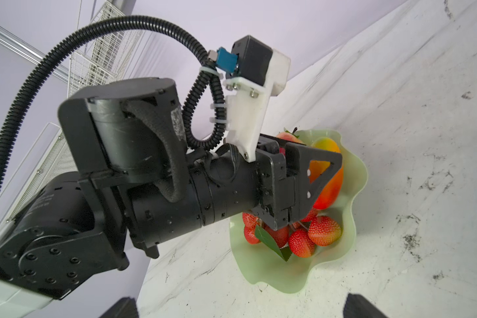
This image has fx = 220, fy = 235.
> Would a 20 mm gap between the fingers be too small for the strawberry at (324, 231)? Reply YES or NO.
YES
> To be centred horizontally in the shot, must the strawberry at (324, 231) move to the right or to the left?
left
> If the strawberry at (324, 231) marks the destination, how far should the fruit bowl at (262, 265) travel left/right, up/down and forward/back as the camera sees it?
71 mm to the right, 57 mm up, 48 mm back
